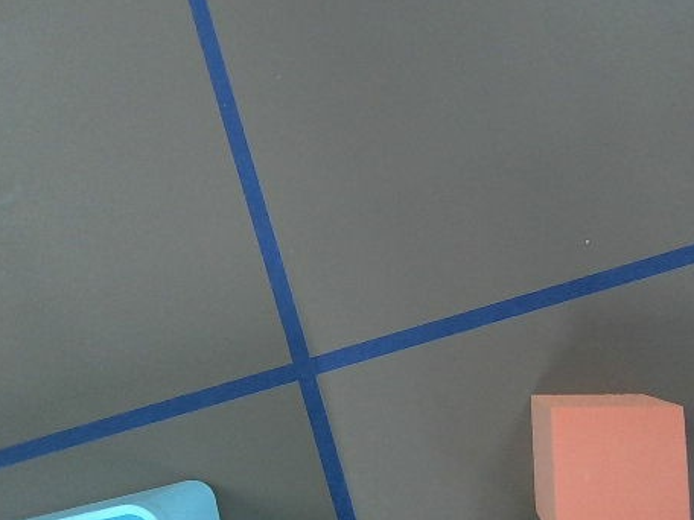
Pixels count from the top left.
The camera depth at the spot at pixel (359, 52) is 40.3 centimetres.
The spot at pixel (474, 437) is at a depth of 37.8 centimetres.
Seen from the camera, the spot at pixel (264, 47) lies at a depth of 40.9 centimetres.
